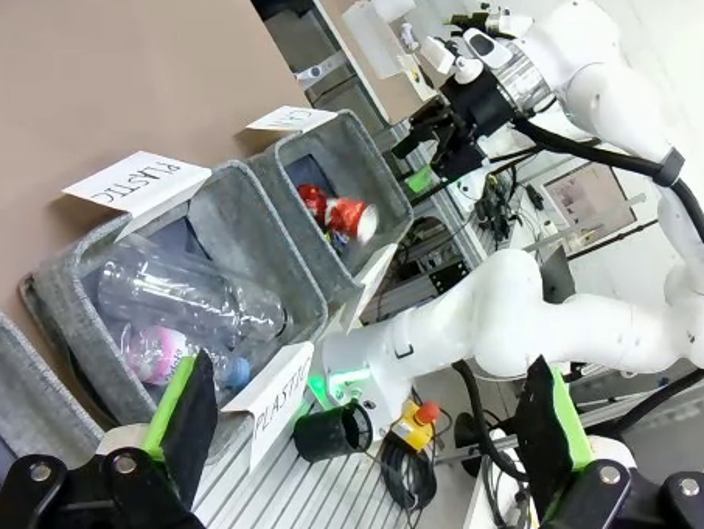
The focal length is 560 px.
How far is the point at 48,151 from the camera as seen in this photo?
0.530 meters

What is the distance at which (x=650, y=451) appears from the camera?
303.1cm

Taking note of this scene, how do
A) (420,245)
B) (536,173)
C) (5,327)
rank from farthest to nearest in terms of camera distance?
(536,173) → (420,245) → (5,327)

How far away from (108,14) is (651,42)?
3327mm

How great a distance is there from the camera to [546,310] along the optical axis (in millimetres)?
807

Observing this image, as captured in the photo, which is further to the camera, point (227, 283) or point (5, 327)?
point (227, 283)

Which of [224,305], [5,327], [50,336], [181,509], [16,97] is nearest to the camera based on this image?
[181,509]

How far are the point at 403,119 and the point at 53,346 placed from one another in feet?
5.431

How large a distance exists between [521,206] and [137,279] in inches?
92.35

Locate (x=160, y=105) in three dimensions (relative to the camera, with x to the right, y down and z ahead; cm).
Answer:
(-25.3, -21.0, 69.6)

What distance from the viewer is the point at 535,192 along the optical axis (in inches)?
113.31

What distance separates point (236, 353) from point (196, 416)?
52.6 cm

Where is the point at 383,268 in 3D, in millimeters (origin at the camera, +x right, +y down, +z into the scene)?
(45, 6, 815)

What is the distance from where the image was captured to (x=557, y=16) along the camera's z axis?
0.635m

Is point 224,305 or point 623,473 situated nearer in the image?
point 623,473

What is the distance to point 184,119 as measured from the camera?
72.5 centimetres

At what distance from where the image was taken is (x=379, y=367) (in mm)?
948

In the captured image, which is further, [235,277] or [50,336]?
[235,277]

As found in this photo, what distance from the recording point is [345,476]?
0.950m

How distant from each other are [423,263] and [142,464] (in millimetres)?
2171

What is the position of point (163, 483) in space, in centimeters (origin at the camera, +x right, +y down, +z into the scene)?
(-3.5, 4.2, 9.8)

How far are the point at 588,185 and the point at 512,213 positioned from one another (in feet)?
2.060

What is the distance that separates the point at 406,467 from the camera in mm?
1060
